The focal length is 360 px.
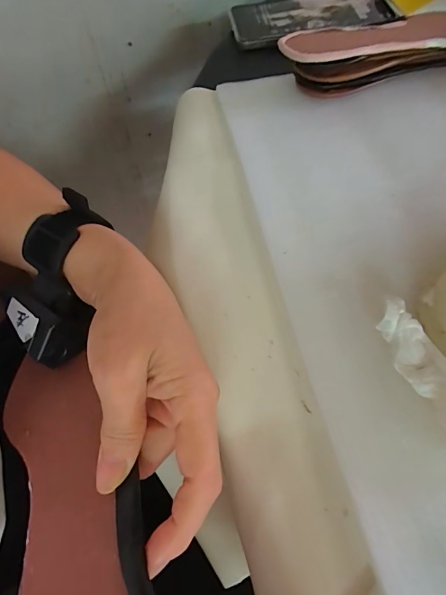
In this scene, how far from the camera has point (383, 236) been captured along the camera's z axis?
0.238 meters

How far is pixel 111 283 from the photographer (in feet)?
0.615

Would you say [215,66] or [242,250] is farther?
[215,66]

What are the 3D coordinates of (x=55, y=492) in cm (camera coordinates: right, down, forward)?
(-8.1, 9.4, 17.7)

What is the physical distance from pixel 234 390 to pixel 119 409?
6.9 cm

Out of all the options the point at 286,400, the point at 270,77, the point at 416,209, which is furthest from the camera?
the point at 270,77

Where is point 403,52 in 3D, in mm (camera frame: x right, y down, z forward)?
(151, -205, 287)

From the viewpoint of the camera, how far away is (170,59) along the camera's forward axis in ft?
1.673

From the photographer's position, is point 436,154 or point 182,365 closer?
point 182,365

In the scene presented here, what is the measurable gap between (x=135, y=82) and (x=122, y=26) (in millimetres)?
76

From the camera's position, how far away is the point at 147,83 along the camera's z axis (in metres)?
0.530

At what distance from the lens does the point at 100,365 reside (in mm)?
164

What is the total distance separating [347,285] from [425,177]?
113mm

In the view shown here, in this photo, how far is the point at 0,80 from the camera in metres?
0.491

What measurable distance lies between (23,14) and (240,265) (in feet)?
1.452

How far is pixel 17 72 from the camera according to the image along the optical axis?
48.5 centimetres

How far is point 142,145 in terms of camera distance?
24.54 inches

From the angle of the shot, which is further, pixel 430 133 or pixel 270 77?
pixel 270 77

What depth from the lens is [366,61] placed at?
28.1cm

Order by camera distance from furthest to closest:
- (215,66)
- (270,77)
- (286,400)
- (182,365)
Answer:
(215,66), (270,77), (286,400), (182,365)

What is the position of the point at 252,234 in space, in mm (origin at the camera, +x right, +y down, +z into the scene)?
(21, -45, 251)

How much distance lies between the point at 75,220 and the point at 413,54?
30.8 cm

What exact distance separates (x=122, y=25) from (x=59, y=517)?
0.546m
